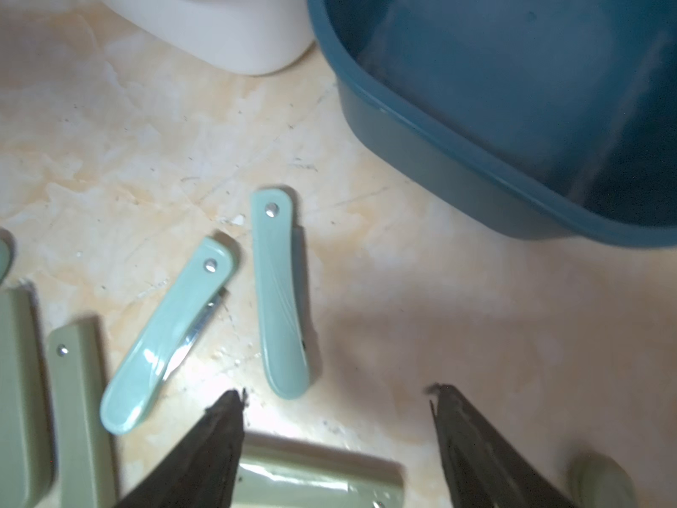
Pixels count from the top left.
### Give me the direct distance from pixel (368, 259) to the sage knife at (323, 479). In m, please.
Roughly 0.103 m

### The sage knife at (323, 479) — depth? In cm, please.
Roughly 14.0 cm

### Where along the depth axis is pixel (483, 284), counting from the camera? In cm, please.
Roughly 14.8 cm

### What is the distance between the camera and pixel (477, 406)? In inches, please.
Roughly 5.6 in

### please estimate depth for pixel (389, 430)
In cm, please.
Roughly 14.2 cm

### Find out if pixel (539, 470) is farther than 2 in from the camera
Yep

